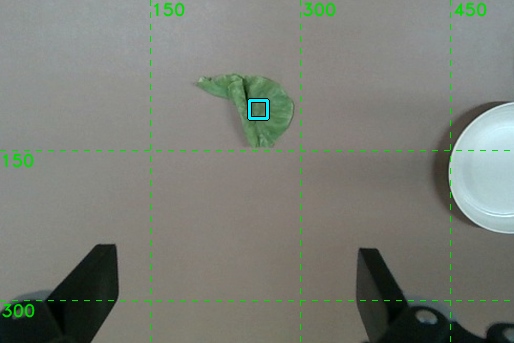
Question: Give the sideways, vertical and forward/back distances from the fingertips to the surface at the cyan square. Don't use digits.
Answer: zero centimetres to the right; three centimetres up; forty-four centimetres forward

